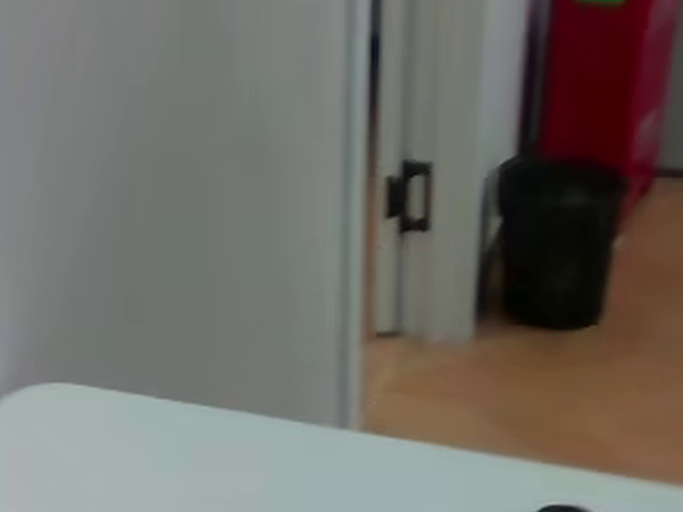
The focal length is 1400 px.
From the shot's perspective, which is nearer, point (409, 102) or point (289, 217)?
point (289, 217)

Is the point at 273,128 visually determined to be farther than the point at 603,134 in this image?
No

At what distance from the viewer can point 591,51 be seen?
2652 millimetres

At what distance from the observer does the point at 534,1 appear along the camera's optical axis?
2.658m

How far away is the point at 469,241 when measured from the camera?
7.579 feet

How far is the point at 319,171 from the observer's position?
4.179 feet

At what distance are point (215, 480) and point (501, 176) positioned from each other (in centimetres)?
180.5

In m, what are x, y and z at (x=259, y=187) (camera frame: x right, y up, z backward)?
(-0.064, 0.054, -1.103)

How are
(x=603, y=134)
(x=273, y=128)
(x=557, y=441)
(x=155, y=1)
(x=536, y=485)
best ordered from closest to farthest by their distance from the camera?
(x=536, y=485)
(x=155, y=1)
(x=273, y=128)
(x=557, y=441)
(x=603, y=134)

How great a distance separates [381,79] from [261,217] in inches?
45.22

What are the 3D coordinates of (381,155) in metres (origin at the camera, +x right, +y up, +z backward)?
(0.065, 0.163, -2.279)

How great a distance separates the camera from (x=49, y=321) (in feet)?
2.467

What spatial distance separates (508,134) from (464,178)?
0.297 metres

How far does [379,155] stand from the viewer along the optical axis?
228.0 cm

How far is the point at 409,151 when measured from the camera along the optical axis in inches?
89.27

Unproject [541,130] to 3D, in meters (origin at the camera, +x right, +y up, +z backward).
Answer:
(0.386, 0.244, -2.753)

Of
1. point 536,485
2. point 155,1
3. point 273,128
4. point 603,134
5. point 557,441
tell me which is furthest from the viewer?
point 603,134

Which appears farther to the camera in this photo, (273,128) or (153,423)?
(273,128)

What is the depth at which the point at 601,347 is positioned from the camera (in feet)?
7.724

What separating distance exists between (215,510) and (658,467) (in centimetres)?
150.8

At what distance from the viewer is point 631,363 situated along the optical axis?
2306 mm

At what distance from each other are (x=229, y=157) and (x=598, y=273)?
1448 mm

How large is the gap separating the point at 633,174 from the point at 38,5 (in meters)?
2.224
